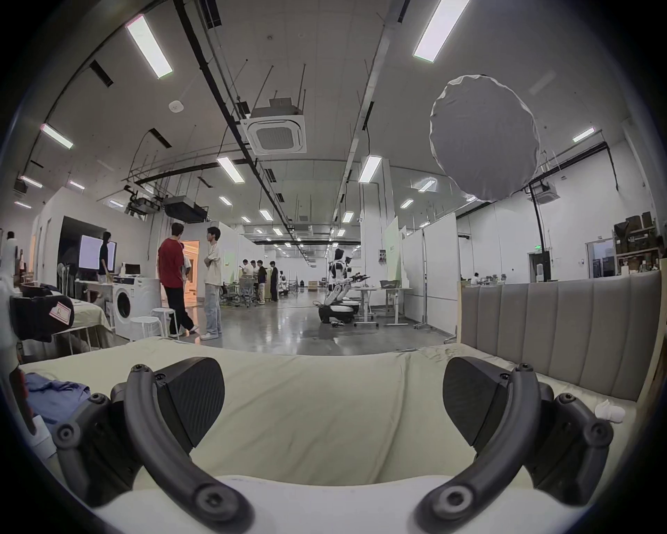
> What's the camera depth reading for pixel [381, 166]?
A. 3.72 m
B. 11.99 m
C. 21.52 m
D. 6.68 m
D
> Quick one: depth of pixel [323, 268]?
A. 8.41 m
B. 13.08 m
A
> what is distance between pixel [323, 268] and pixel [194, 190]
A. 11.89 m
B. 6.64 m
C. 21.27 m
B
> When you look at this photo, can you tell me which of the two, pixel [296, 170] or pixel [321, 199], is positioned farther away from the camera that took it?
A. pixel [321, 199]
B. pixel [296, 170]
A
> How far is pixel [278, 127] from where the picture was taken?
A. 2.61 m
B. 1.24 m
A
> Which has more distance from the camera: pixel [257, 335] or pixel [194, 190]?
A. pixel [194, 190]
B. pixel [257, 335]
A
> If you stretched a string from pixel [296, 170] straight to pixel [278, 127], how long would it be?
A. 2.62 m
B. 4.93 m
C. 9.30 m
B
